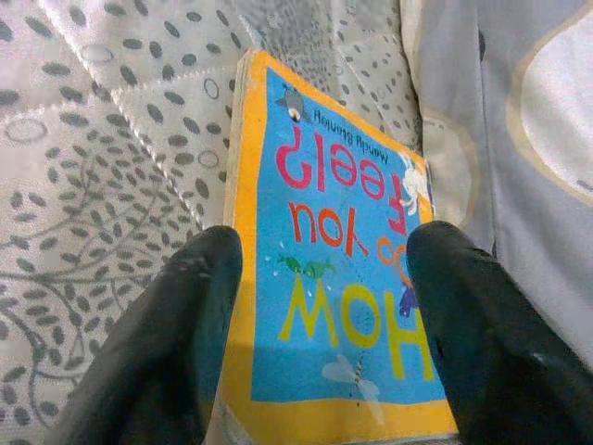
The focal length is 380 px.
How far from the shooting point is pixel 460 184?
0.910 feet

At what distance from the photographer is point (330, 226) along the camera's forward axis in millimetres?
175

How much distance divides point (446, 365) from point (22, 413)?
4.16 inches

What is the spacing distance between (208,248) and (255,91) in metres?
0.11

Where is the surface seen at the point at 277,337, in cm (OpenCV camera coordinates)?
(-0.8, 4.1, 13.5)

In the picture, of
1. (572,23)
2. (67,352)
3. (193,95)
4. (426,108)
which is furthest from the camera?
(426,108)

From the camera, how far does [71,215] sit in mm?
118

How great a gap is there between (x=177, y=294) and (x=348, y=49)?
22.7cm

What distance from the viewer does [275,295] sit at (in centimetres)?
14.0

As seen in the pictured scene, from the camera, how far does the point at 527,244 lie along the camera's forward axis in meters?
0.23

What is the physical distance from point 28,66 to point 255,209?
8.9 centimetres

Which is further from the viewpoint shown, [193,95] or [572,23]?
[572,23]

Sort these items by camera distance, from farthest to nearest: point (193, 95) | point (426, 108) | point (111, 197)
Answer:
point (426, 108)
point (193, 95)
point (111, 197)

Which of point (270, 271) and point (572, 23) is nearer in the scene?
point (270, 271)

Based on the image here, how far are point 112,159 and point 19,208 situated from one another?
0.03m

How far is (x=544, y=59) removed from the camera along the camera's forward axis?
0.772ft

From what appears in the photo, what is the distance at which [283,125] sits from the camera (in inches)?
6.84

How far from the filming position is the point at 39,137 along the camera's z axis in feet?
0.39

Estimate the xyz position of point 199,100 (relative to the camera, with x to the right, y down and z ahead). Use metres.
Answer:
(-0.042, -0.051, 0.158)

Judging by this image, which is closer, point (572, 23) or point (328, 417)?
point (328, 417)

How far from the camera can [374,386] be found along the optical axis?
6.31 inches

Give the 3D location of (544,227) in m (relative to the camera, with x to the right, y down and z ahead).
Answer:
(0.142, 0.003, 0.219)

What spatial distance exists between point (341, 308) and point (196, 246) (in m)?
0.09
